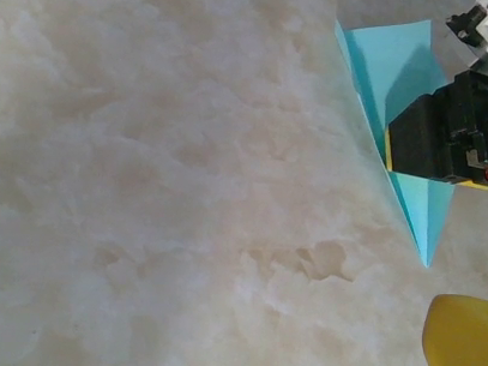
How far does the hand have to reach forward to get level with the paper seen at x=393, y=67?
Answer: 29.8 cm
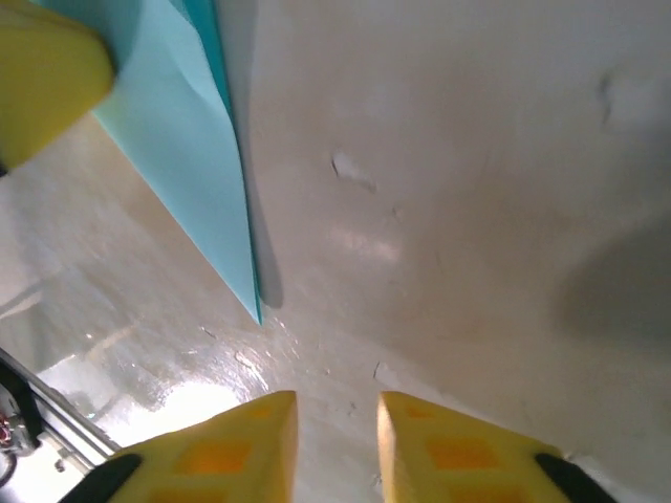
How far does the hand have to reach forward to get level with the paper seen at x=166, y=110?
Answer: 5.3 cm
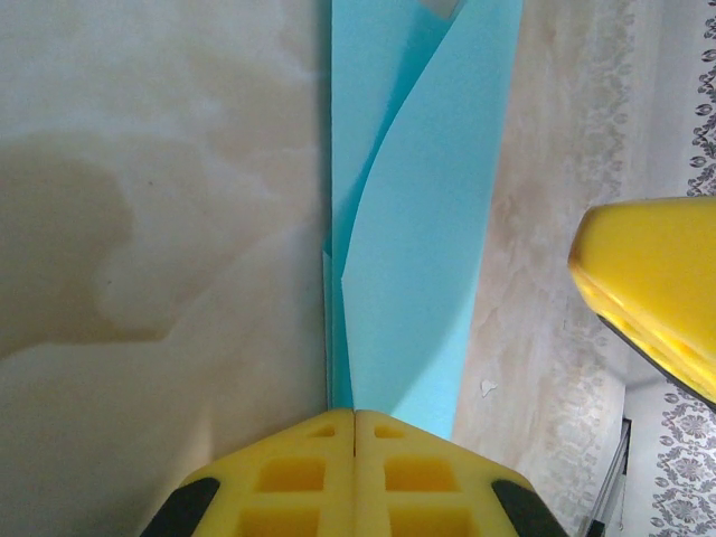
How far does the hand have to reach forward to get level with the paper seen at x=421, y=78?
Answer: 4.7 cm
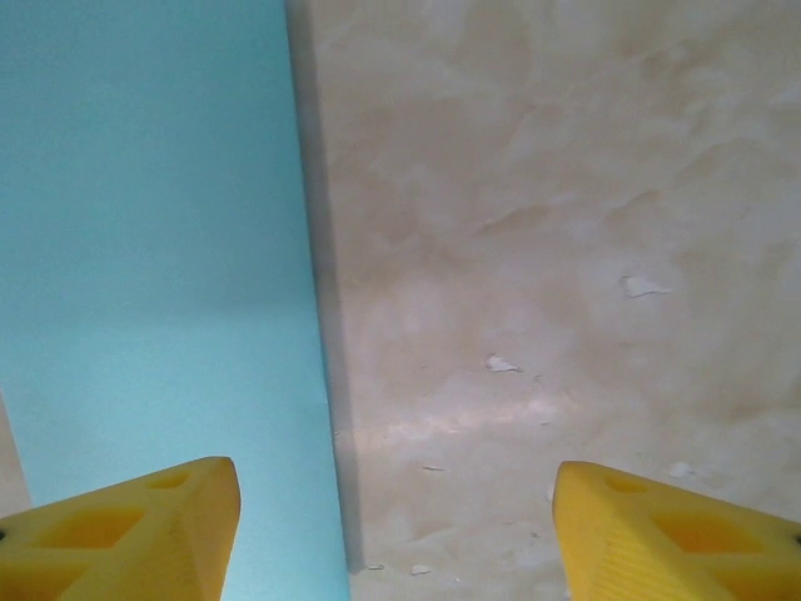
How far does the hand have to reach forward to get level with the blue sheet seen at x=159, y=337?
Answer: 5.9 cm
